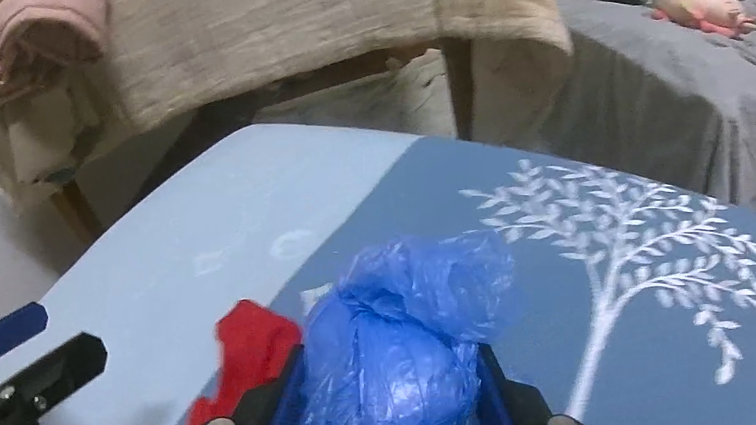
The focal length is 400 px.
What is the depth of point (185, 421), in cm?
17.2
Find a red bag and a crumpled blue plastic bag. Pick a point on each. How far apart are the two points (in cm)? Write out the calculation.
Red bag: at (254, 346), depth ≈ 16.7 cm
Crumpled blue plastic bag: at (389, 391), depth ≈ 9.4 cm
Offset across the image ≈ 6.2 cm
Depth offset = 16.7 - 9.4 = 7.3 cm
Straight-line distance = sqrt(offset across the image^2 + depth offset^2) = sqrt(6.2^2 + 7.3^2) = 9.6 cm
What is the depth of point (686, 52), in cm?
52.3
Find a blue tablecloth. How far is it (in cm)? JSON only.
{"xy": [678, 378], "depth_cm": 13.5}
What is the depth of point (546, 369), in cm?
15.8
